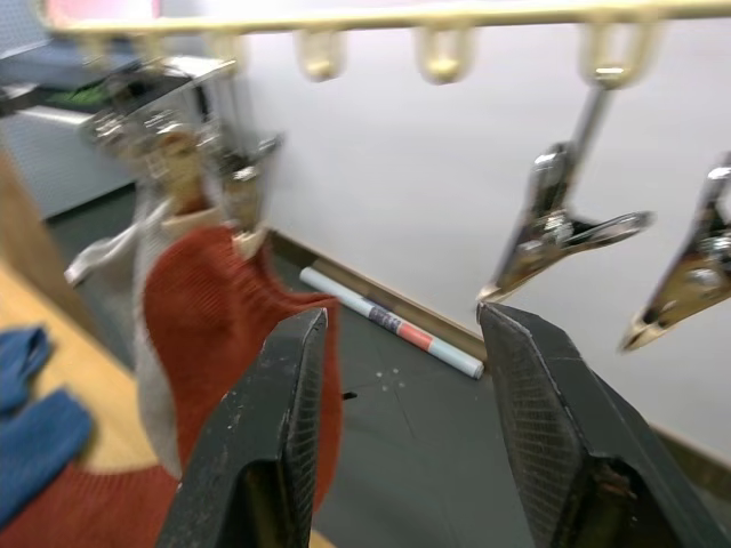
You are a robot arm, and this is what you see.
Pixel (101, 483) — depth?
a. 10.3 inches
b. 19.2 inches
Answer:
a. 10.3 inches
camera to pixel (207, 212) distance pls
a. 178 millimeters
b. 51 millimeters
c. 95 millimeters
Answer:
a. 178 millimeters
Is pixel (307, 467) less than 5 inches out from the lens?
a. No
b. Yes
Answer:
b. Yes
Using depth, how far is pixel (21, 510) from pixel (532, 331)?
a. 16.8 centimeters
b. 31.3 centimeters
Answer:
b. 31.3 centimeters
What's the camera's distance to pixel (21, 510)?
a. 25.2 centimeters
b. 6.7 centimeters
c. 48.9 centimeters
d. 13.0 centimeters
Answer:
a. 25.2 centimeters
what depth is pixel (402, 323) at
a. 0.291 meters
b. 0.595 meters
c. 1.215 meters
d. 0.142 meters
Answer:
c. 1.215 meters
